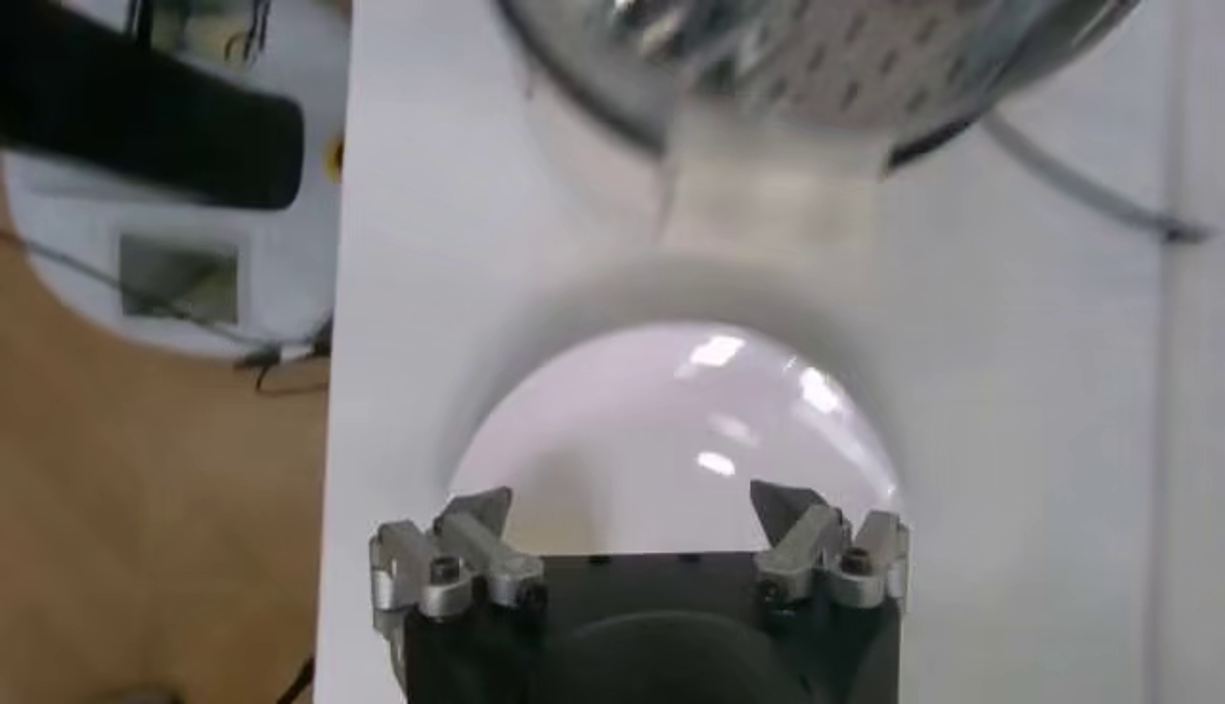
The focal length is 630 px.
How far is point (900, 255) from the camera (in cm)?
45.3
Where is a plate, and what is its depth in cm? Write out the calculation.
Location: (670, 440)
Endpoints: (471, 440), (871, 436)
Apparent size = √((871 - 471)² + (440 - 436)²) = 400 px
Actual size ≈ 26.7 cm
Distance from the camera = focal length · actual size / apparent size = 630 · 26.7 / 400 = 42.1 cm
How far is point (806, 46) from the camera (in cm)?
29.3
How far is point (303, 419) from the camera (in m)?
1.151
